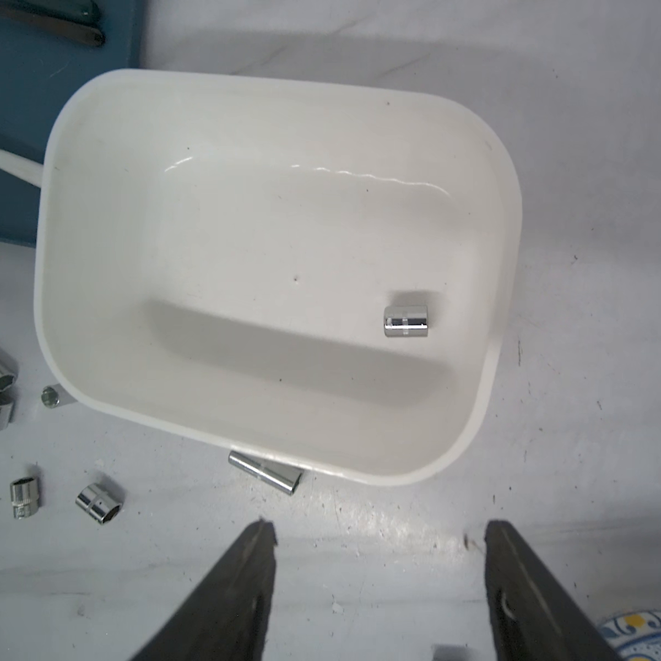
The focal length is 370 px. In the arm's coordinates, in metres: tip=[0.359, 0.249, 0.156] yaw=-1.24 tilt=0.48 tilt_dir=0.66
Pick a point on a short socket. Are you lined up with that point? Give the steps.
Short socket: pixel (25, 487)
Going straight down, the gripper lands at: (421, 414)
Gap right in the picture ≈ -0.298 m
Gap up in the picture ≈ -0.064 m
Picture right, in the arm's axes = (cos(yaw), sin(yaw)) = (cos(-1.24), sin(-1.24)) = (0.325, -0.946)
Picture up, in the arm's axes = (-sin(yaw), cos(yaw)) = (0.946, 0.325)
Move = gap right × picture right + gap up × picture up = -0.298 × (0.325, -0.946) + (-0.064) × (0.946, 0.325) = (-0.157, 0.261) m
New position = tip + move = (0.359, 0.249) + (-0.157, 0.261) = (0.202, 0.510) m
Length of the move = √((-0.157)² + 0.261²) = 0.305 m
Lined up (within 0.02 m)? 0.305 ≥ 0.02, so no
